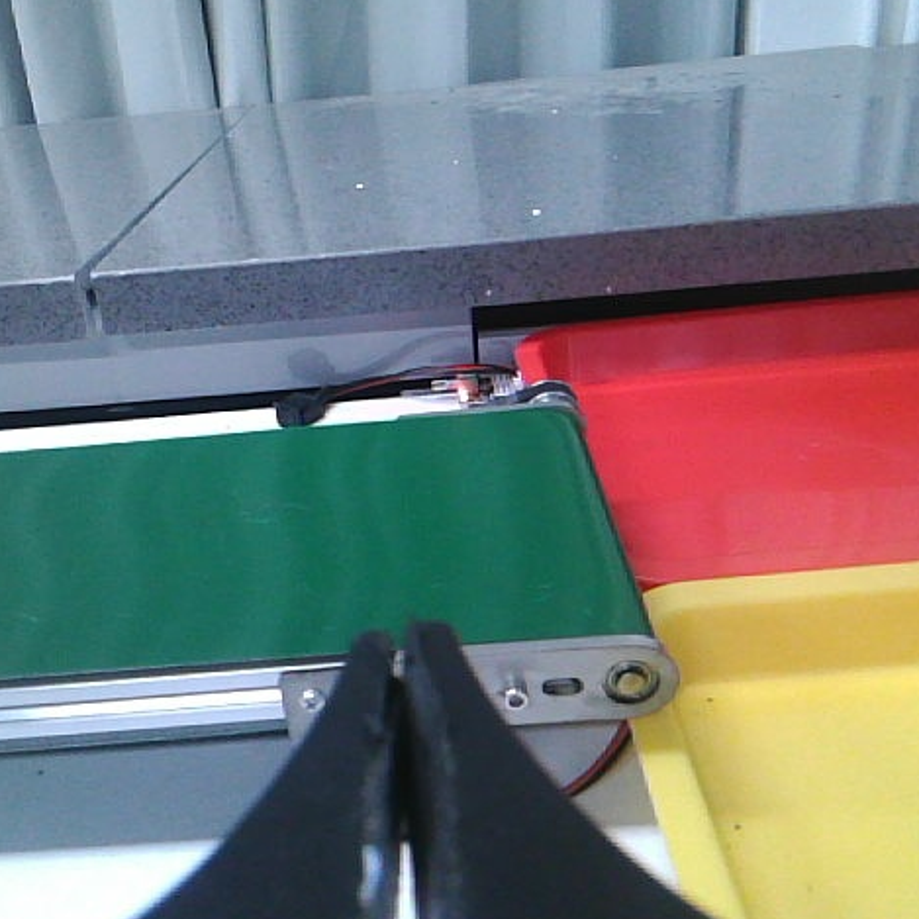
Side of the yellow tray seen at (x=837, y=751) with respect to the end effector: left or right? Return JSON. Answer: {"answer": "right"}
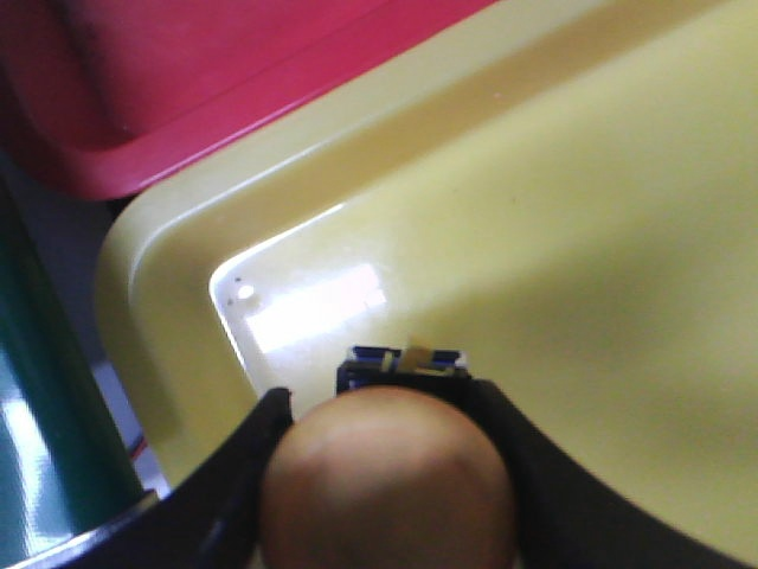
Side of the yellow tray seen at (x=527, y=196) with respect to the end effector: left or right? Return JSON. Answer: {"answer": "right"}
